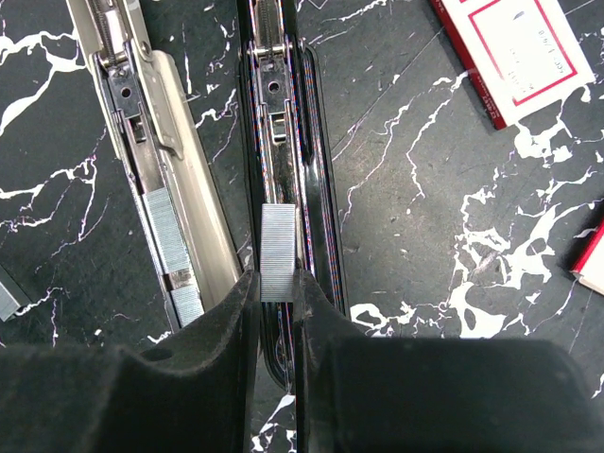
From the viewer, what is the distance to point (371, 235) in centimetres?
18.7

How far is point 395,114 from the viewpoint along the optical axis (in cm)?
18.3

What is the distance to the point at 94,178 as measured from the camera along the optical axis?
196 millimetres

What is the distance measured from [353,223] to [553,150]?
0.092 m

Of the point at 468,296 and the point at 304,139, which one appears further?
the point at 468,296

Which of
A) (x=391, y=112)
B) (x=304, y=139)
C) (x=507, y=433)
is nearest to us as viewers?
(x=507, y=433)

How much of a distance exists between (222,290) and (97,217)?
0.237 ft

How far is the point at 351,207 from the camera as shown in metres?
0.187

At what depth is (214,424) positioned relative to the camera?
6.0cm

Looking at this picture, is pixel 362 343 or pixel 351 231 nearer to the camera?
pixel 362 343

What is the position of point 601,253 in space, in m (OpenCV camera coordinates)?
(0.124, 0.011, 0.169)

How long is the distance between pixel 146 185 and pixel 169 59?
0.202 ft

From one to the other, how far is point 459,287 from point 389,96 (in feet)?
0.299

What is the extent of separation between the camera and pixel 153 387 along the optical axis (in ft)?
0.143

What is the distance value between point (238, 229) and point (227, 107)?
0.056m

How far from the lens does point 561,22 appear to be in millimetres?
164

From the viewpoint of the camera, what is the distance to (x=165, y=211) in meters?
0.165

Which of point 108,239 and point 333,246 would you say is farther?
point 108,239

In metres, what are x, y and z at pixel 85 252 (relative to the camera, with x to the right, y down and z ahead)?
(-0.106, 0.013, 0.199)

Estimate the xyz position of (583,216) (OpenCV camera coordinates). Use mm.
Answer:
(123, -5, 179)

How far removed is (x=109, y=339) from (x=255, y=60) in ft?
0.487

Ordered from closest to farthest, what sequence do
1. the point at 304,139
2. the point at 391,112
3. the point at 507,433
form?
the point at 507,433 → the point at 304,139 → the point at 391,112

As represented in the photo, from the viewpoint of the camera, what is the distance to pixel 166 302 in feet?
0.544
